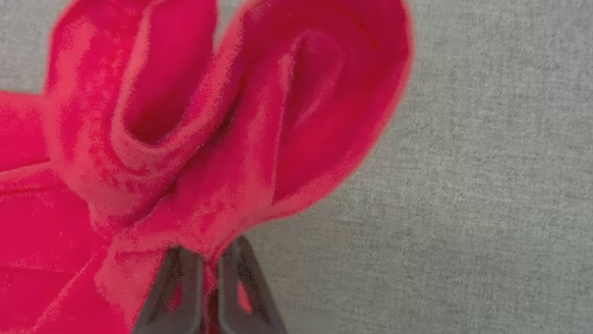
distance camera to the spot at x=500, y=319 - 17.5 centimetres.
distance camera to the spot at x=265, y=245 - 17.5 centimetres.
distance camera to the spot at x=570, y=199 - 18.5 centimetres.
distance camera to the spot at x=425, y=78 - 19.3 centimetres.
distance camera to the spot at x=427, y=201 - 18.2 centimetres.
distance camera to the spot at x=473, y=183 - 18.5 centimetres.
